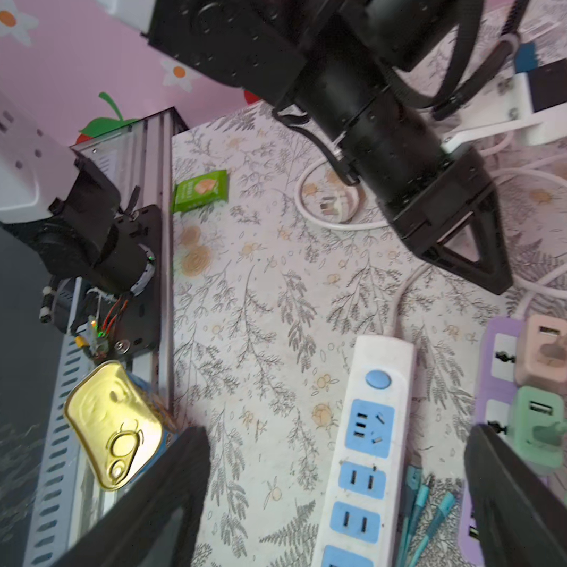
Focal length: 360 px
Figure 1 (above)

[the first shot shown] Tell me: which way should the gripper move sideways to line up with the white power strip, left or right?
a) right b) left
a
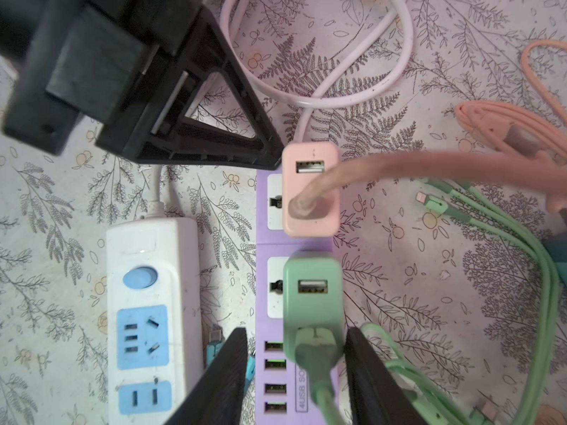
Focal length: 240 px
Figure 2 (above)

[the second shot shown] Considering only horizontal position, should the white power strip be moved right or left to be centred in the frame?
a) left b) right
b
